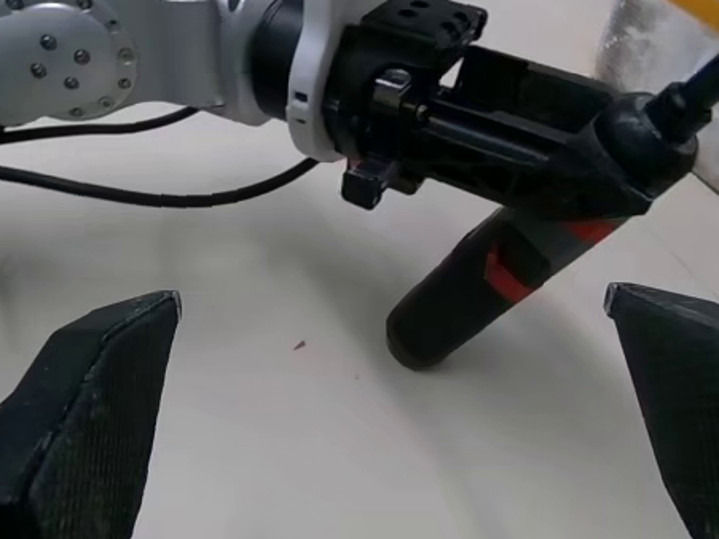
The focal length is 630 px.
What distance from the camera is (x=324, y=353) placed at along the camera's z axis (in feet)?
0.960

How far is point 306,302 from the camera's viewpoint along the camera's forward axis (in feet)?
1.017

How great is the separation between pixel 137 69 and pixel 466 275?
147mm

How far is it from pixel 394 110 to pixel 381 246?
141 mm

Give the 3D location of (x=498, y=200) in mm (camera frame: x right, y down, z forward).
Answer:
(46, -23, 208)

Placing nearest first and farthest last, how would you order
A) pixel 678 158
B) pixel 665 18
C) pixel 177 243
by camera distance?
pixel 678 158, pixel 177 243, pixel 665 18

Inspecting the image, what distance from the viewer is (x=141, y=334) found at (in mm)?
83

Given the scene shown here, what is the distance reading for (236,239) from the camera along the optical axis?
0.328 meters

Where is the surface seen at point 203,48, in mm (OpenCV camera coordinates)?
(-56, -80, 222)

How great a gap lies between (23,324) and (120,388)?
0.242 m

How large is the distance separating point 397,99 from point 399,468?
0.151 metres

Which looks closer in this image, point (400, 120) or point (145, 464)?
point (145, 464)

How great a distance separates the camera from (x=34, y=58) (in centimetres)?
21.5

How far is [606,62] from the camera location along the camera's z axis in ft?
1.483

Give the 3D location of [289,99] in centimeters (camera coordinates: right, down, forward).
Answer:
(-2.4, -5.9, 21.3)

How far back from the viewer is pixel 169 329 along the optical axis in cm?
9.8

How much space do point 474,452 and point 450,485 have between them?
1.9 cm

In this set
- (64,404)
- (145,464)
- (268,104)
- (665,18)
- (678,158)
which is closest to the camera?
(64,404)

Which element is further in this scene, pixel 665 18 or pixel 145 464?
pixel 665 18

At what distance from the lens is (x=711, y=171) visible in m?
0.401

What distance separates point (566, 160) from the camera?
0.192 m

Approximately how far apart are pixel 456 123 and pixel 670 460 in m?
0.139

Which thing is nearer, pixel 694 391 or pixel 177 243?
pixel 694 391
